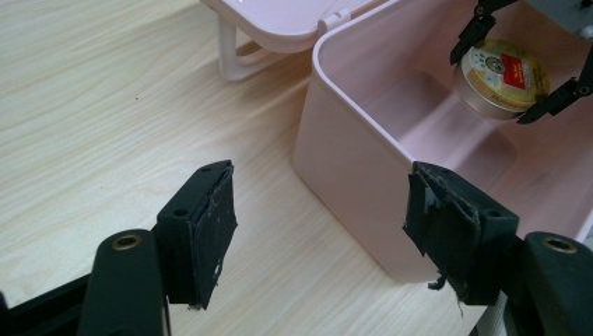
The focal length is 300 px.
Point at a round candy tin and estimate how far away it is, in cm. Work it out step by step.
Position in the image: (499, 74)
Endpoints: (470, 49), (527, 107)
Apparent size = √((527 - 470)² + (107 - 49)²) = 81 px
Real size ≈ 6.3 cm
Distance from the camera = focal length · real size / apparent size = 300 · 6.3 / 81 = 23.3 cm
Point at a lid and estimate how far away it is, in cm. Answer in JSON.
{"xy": [277, 32], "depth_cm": 18.0}
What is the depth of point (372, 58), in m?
0.238
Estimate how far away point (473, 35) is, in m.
0.247
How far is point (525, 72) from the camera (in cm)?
24.7
